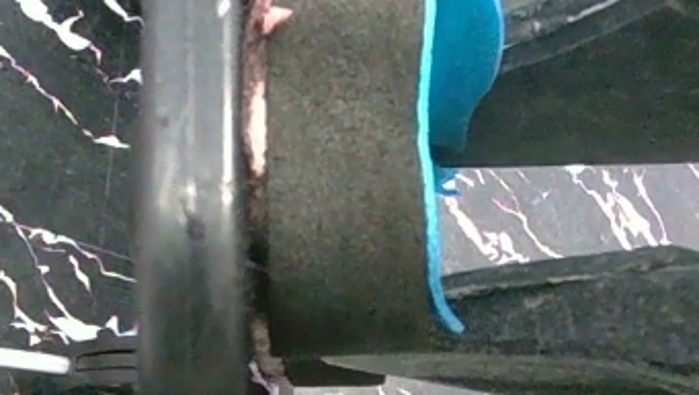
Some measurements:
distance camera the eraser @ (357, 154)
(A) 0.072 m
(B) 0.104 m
(A) 0.072 m

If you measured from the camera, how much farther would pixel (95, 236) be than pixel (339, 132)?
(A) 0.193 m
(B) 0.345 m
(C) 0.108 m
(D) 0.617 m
(A) 0.193 m

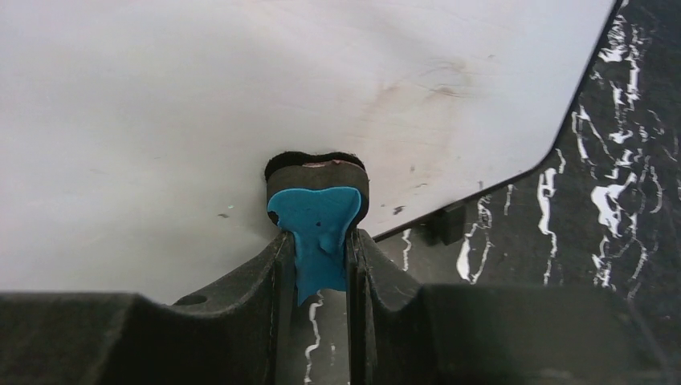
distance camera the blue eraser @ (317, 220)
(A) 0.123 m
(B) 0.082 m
(A) 0.123 m

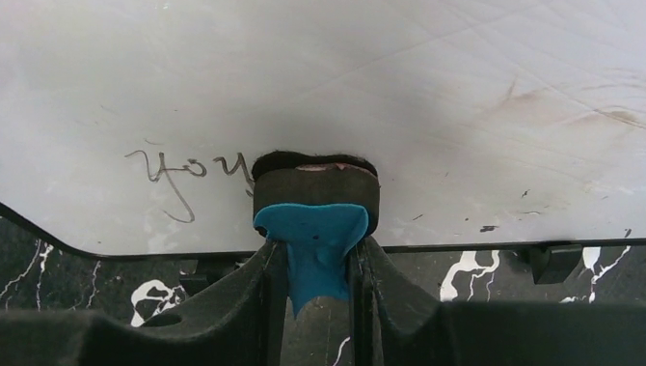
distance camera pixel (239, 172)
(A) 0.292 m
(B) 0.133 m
(B) 0.133 m

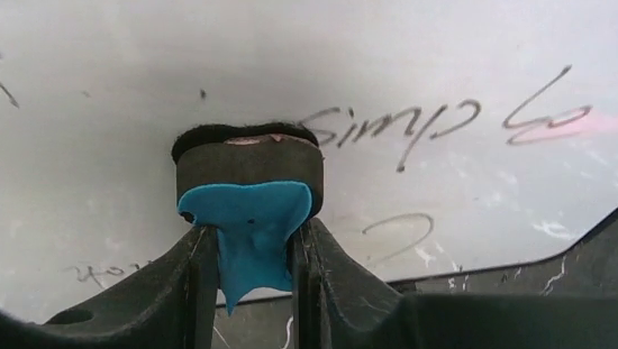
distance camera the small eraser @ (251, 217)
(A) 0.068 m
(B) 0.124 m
(B) 0.124 m

